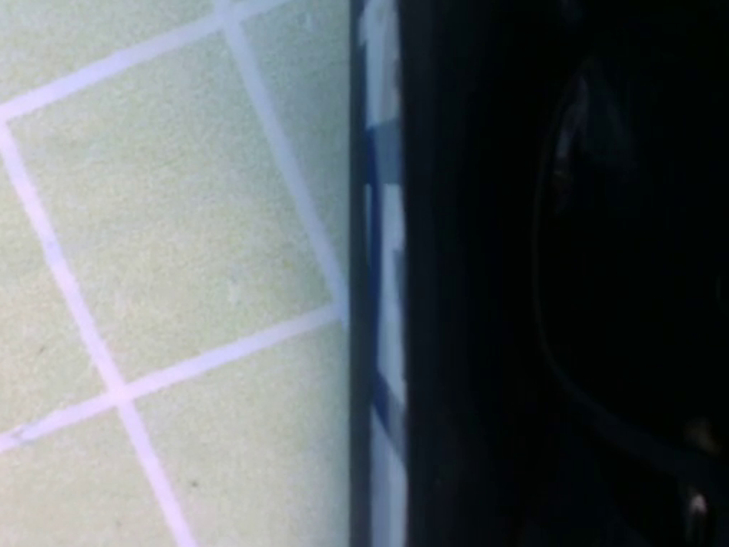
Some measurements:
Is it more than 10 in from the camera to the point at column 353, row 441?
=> Nope
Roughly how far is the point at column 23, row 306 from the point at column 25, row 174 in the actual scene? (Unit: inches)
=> 0.8
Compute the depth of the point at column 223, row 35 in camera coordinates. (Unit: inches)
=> 5.3
